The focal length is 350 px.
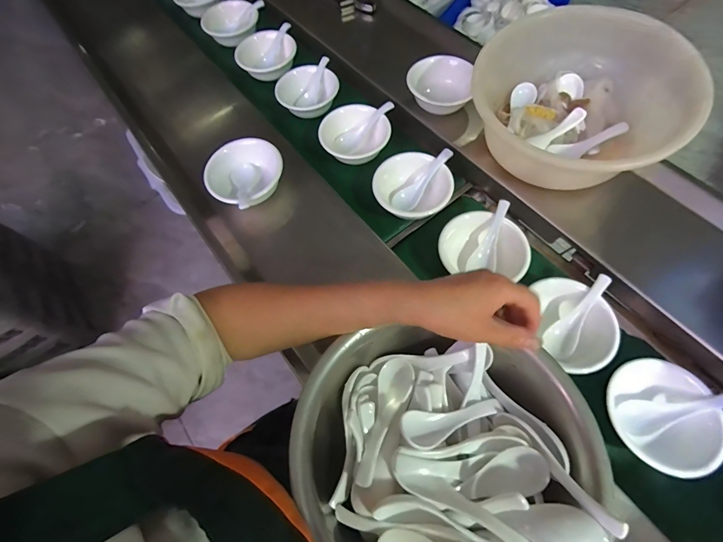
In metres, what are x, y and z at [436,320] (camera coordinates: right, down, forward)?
(0.063, 0.041, 0.290)

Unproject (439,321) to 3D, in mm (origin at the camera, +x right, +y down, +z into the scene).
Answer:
(65, 42, 290)

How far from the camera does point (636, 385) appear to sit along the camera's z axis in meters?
0.402

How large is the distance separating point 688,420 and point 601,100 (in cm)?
43.0

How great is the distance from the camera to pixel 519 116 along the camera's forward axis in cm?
51.9

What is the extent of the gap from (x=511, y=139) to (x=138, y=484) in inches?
19.81

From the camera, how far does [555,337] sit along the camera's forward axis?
42.8 cm

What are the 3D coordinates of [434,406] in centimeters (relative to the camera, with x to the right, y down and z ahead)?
(7.1, 13.2, 33.9)

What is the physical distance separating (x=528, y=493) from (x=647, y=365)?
8.81 inches

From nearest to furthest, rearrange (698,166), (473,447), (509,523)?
(509,523), (473,447), (698,166)

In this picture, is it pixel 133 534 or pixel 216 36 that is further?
pixel 216 36

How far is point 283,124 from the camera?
679mm

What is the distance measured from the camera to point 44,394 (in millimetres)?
184

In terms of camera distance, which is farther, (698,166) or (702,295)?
(698,166)

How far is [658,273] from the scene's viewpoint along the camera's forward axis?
487mm

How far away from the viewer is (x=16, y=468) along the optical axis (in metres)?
0.157

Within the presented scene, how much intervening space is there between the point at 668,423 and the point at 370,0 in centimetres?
84.3

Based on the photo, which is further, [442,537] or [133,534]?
[442,537]

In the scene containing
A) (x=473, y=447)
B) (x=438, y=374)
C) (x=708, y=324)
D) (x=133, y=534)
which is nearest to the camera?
(x=133, y=534)

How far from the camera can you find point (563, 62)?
52.9 cm

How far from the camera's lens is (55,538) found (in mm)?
138

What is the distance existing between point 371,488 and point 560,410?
0.593ft

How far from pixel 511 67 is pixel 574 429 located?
0.504 m
